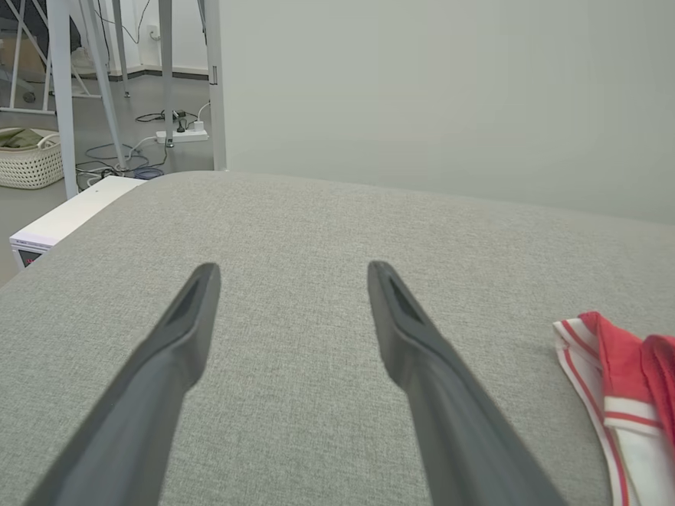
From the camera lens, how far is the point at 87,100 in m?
2.153

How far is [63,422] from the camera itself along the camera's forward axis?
0.197 metres

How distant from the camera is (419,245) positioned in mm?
383

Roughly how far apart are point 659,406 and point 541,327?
89mm

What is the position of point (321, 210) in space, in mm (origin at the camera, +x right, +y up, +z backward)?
(-19, 50, -433)

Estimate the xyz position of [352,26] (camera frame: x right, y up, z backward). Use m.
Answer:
(0.025, 0.384, -0.633)

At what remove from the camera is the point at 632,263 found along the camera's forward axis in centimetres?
40.1

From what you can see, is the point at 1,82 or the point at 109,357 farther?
the point at 1,82

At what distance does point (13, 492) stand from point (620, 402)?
13.24 inches

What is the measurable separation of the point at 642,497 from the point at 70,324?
0.370m

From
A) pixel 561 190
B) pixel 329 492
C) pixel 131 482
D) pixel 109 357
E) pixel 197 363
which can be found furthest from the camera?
pixel 561 190

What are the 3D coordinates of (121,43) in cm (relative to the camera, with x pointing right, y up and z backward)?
(-140.3, 138.3, -221.8)

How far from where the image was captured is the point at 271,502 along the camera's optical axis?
18.9 centimetres

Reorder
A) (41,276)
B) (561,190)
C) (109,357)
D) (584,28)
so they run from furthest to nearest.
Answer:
(561,190) > (584,28) > (41,276) > (109,357)

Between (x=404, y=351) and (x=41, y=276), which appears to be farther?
(x=41, y=276)

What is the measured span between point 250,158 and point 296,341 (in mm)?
618

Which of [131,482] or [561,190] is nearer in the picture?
[131,482]

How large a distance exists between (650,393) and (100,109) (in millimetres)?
2563

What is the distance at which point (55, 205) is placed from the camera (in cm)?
109.0

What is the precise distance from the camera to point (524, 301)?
328mm

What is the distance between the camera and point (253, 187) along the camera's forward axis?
47.9 centimetres

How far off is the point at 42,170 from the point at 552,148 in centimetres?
143.8

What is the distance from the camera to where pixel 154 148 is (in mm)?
1604
